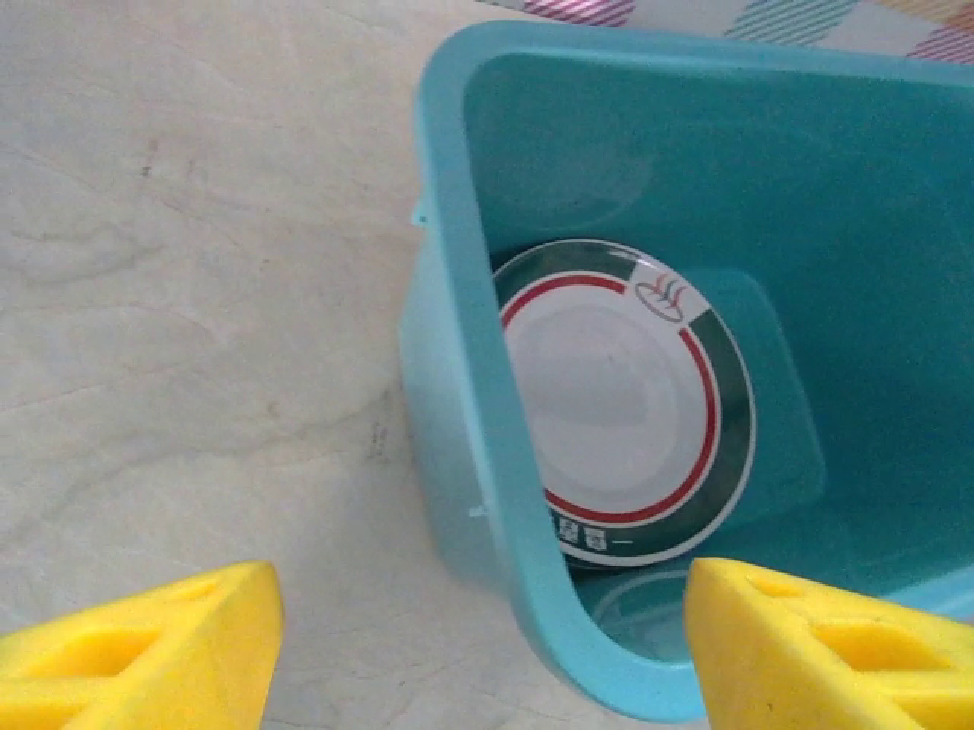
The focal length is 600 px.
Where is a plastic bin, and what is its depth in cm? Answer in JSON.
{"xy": [799, 178], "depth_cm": 35.3}
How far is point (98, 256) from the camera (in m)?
0.32
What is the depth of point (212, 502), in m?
0.30
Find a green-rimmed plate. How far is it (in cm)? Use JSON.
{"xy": [630, 371], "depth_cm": 35.1}
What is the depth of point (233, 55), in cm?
38.0
